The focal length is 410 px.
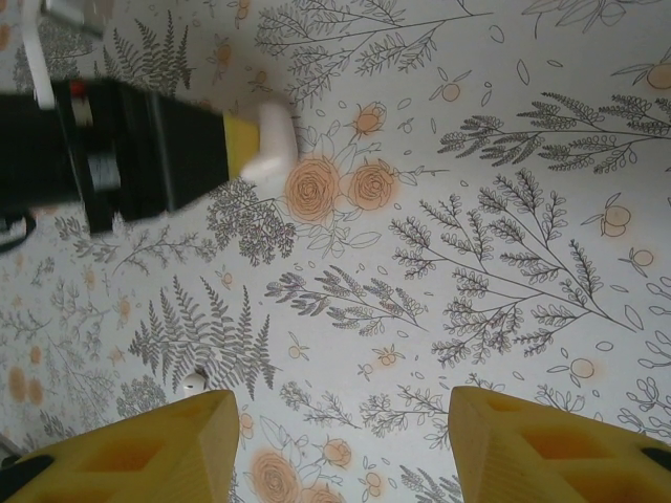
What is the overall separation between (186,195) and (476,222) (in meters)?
0.144

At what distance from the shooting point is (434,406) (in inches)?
8.58

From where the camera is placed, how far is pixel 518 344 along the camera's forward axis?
19.7 centimetres

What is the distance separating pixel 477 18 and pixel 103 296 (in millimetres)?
364

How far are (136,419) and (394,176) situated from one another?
0.184 m

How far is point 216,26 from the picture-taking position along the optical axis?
0.297 m

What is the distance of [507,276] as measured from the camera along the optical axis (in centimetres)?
20.0

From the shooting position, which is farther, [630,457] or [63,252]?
[63,252]

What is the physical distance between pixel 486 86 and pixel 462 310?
11.4 centimetres

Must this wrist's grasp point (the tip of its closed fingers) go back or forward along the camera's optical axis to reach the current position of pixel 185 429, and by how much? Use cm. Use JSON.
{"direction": "back", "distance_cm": 2.2}

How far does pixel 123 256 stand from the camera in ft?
1.160

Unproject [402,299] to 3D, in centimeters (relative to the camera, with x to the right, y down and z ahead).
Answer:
(3.5, 2.7, 22.7)

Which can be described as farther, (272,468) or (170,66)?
(170,66)

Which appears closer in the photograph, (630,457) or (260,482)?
(630,457)

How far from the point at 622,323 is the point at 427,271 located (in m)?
0.090

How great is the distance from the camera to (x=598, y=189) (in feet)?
0.594

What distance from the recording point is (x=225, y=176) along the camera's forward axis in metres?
0.217

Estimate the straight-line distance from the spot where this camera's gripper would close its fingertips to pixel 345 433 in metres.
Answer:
0.169

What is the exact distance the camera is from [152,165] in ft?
0.627

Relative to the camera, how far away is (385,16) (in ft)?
0.760

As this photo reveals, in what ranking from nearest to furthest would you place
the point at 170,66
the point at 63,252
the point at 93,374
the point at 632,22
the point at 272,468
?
the point at 632,22
the point at 272,468
the point at 170,66
the point at 93,374
the point at 63,252

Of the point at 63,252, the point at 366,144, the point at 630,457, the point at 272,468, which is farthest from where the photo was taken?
the point at 63,252

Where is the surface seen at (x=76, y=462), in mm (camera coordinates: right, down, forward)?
(-40, 32, 62)

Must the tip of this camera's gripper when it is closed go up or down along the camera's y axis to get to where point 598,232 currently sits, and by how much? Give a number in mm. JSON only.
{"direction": "up", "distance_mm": 44}

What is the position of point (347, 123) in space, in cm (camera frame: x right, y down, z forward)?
(0.5, -7.6, 24.4)

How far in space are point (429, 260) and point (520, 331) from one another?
57 mm

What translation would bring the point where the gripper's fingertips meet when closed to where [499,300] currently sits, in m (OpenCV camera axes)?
(0.078, -0.011, 0.108)
